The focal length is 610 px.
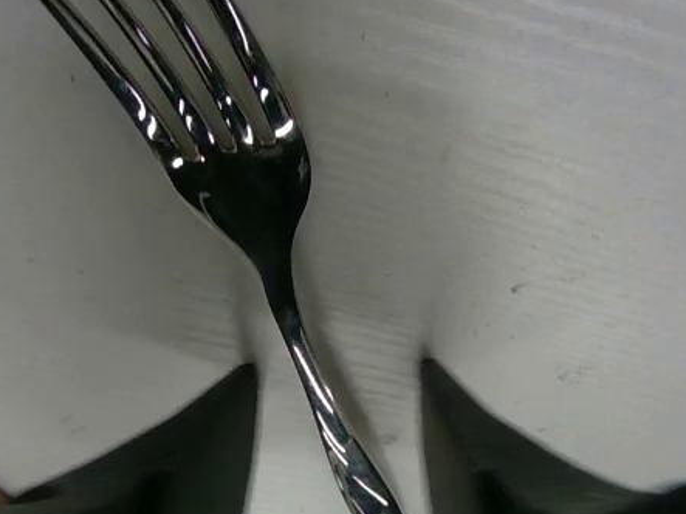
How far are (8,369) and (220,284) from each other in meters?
0.061

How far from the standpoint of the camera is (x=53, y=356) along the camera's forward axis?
143 mm

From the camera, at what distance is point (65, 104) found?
0.104 meters

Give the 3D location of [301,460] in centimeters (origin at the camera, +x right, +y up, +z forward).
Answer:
(-1.2, -5.7, 17.0)

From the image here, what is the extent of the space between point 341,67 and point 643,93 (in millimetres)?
50

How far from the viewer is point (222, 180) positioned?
0.356ft

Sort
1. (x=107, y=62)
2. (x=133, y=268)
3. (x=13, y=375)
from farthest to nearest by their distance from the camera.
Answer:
1. (x=13, y=375)
2. (x=133, y=268)
3. (x=107, y=62)

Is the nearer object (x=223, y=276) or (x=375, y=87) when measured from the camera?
(x=375, y=87)

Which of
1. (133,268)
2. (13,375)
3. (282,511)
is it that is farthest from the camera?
(282,511)

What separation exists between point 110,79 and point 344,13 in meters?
0.039

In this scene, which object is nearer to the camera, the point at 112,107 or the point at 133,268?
the point at 112,107

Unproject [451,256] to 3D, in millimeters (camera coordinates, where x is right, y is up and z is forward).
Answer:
(22, 0, 123)

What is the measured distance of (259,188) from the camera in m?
0.110

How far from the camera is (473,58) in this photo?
9.8cm

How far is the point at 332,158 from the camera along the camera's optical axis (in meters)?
0.109

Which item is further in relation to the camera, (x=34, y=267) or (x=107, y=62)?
(x=34, y=267)

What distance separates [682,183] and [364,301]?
0.214ft

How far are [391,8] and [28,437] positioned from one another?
145mm

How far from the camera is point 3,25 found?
9.6 centimetres

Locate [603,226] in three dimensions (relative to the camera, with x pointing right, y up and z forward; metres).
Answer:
(0.051, 0.006, 0.118)

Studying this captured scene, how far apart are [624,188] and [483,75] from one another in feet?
0.118

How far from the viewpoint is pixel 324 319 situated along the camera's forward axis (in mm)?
135

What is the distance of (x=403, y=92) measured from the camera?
0.333 feet
